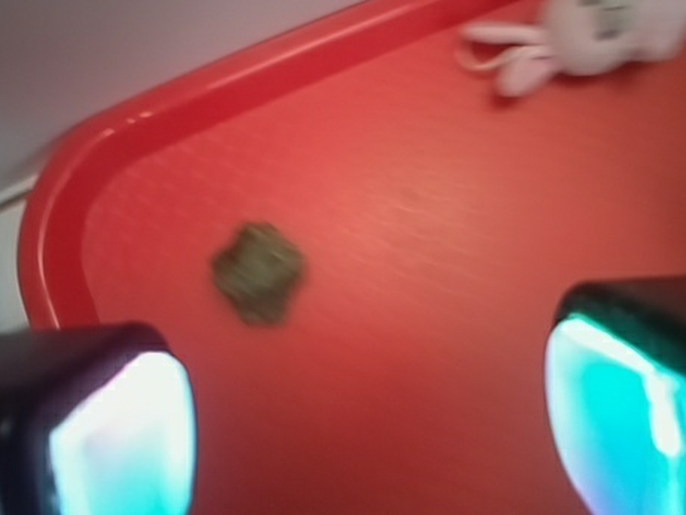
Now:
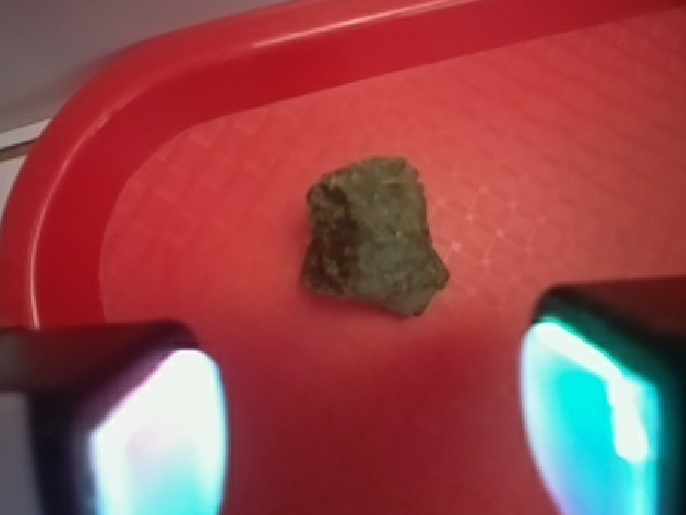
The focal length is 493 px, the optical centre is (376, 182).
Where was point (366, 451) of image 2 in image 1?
[264, 346]
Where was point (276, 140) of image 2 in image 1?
[182, 166]
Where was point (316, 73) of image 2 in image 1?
[200, 120]
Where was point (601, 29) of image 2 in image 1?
[388, 57]
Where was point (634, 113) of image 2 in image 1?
[415, 111]
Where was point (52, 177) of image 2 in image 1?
[45, 212]
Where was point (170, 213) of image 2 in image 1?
[122, 223]
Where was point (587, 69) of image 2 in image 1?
[380, 86]
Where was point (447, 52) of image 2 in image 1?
[284, 92]
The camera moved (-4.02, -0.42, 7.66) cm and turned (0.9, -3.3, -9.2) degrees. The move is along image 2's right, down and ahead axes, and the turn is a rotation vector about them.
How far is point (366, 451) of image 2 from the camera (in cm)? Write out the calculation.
Match in image 1: (264, 346)
Lens distortion: small
With the camera's turn undone = (264, 346) rotated by (-0.9, 3.3, 9.2) degrees = (268, 335)
Disparity in y = 335 - 451 = -116 px
Pixels from centre = 335 - 182 = 153 px
Depth = (focal length × move down - pixels from centre × move ahead) / disparity = (493 × (-0.42) - 153 × 7.66) / (-116) = (-207.06 - 1171.98) / (-116) = -1379.04 / (-116) = 11.9 cm
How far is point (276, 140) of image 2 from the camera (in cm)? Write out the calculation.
Match in image 1: (182, 166)
Lens distortion: small
With the camera's turn undone = (182, 166) rotated by (-0.9, 3.3, 9.2) degrees = (218, 146)
Disparity in x = 218 - 276 = -58 px
Pixels from centre = 218 - 376 = -158 px
Depth = (focal length × move right - pixels from centre × move ahead) / disparity = (493 × (-4.02) - (-158) × 7.66) / (-58) = (-1981.86 - (-1210.28)) / (-58) = -771.58 / (-58) = 13.3 cm
